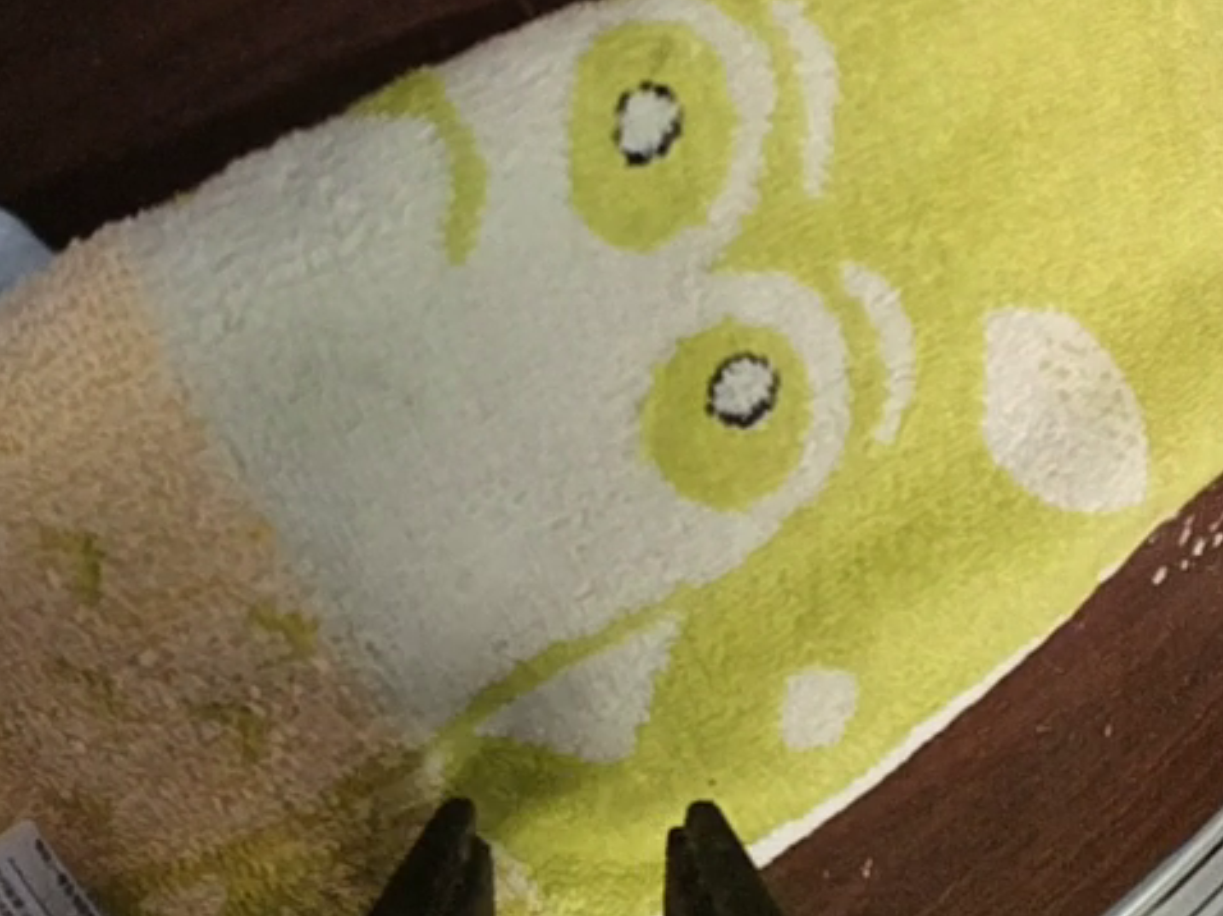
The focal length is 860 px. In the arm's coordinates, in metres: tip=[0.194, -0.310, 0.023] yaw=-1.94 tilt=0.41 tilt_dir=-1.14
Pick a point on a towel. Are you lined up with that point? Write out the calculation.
Towel: at (607, 431)
Spot straight below the gripper: (556, 797)
Gap right in the image ≈ 0.006 m
Gap up in the image ≈ 0.048 m
Image right, in the arm's axes = (cos(yaw), sin(yaw)) = (cos(-1.94), sin(-1.94)) = (-0.361, -0.933)
Image up, in the arm's axes = (-sin(yaw), cos(yaw)) = (0.933, -0.361)
Move = gap right · image right + gap up · image up = 0.006 · (-0.361, -0.933) + 0.048 · (0.933, -0.361) = (0.043, -0.023) m
New position = tip + move = (0.194, -0.310) + (0.043, -0.023) = (0.237, -0.333) m
Length of the move = √(0.043² + (-0.023)²) = 0.049 m
Lined up (within 0.02 m)? 0.049 ≥ 0.02, so no
